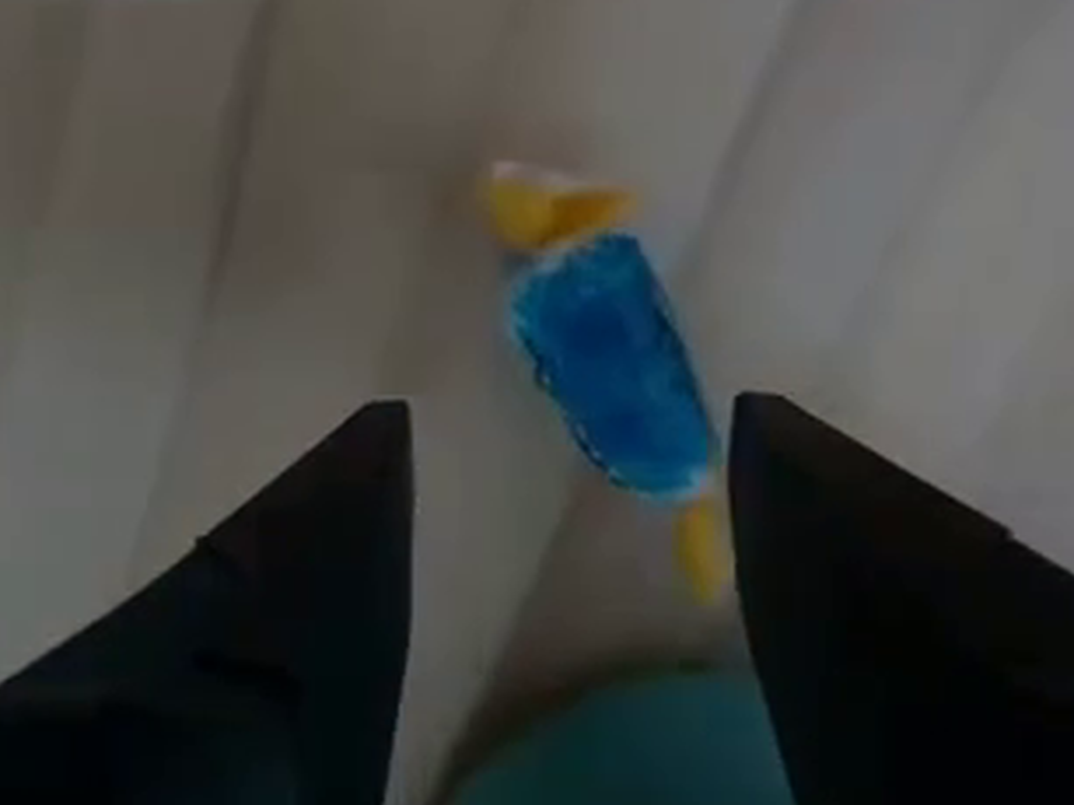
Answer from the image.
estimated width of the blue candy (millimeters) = 17
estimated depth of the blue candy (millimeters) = 125
